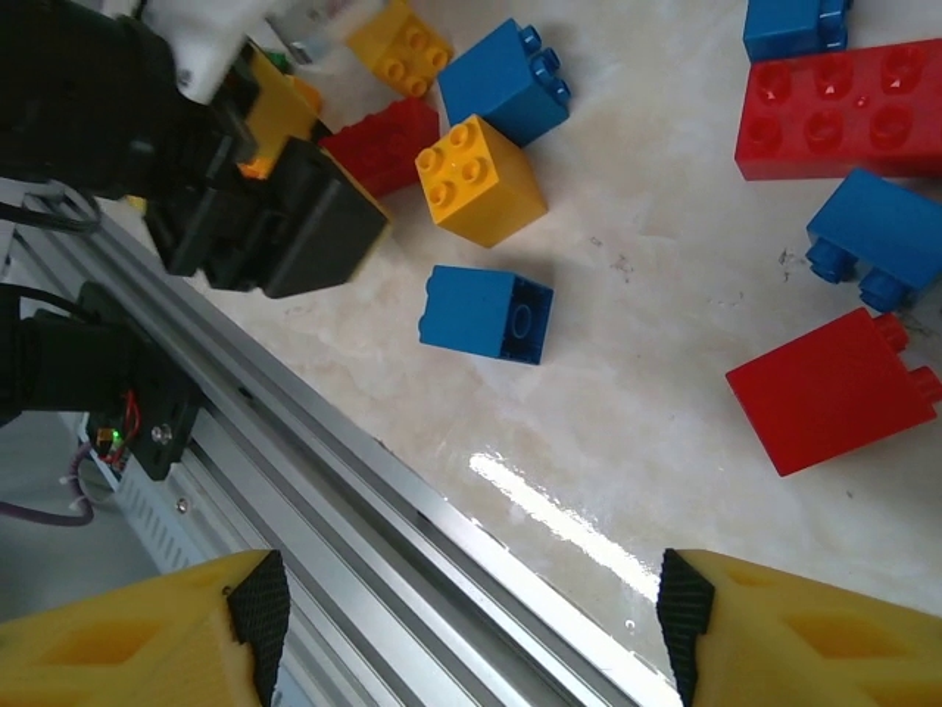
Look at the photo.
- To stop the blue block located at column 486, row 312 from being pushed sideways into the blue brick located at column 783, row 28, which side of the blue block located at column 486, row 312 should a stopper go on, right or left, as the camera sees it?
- right
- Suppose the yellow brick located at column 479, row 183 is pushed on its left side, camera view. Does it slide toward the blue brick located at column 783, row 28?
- yes
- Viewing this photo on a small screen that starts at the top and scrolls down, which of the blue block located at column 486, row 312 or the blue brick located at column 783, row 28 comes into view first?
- the blue brick
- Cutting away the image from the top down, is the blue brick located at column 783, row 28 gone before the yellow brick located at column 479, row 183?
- yes
